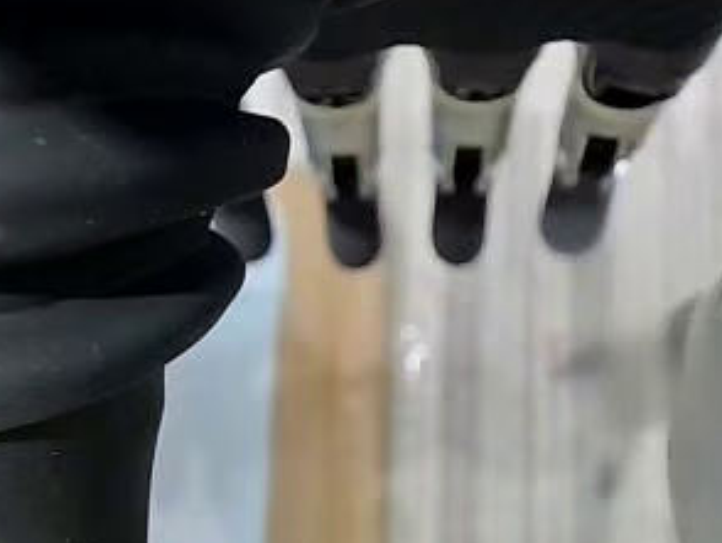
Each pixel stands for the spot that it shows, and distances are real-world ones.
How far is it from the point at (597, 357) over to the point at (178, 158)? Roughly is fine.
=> Roughly 20 inches
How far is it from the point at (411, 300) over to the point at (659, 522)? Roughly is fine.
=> Roughly 10 inches
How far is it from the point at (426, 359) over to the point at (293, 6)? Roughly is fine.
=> Roughly 21 inches
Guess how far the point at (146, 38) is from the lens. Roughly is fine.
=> Roughly 2 inches
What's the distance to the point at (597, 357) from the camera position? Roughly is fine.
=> Roughly 21 inches
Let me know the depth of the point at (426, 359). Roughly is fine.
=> Roughly 23 inches
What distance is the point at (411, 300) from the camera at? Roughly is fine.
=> Roughly 24 inches
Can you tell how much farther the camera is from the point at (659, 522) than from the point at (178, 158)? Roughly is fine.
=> Roughly 18 inches
